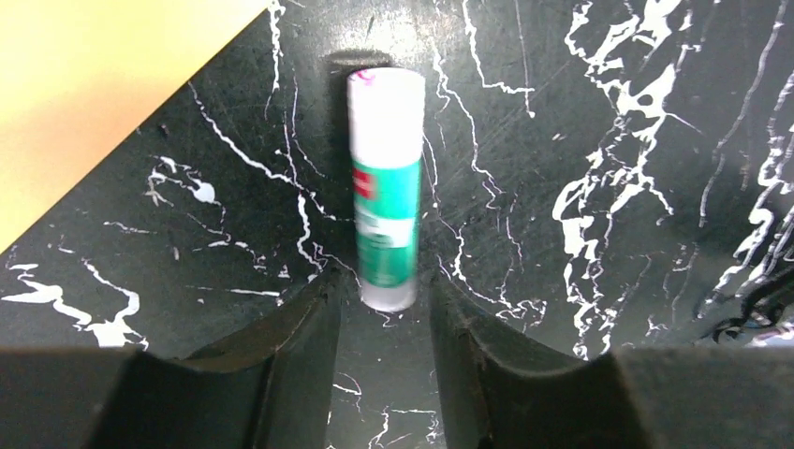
<question>Does the green glue stick fit in 5 centimeters of space side to side? Write 1 for yes and 0 for no.</question>
<answer>1</answer>
<question>What's the depth of the green glue stick in this frame? Answer in cm. Roughly is fine.</question>
<answer>10</answer>
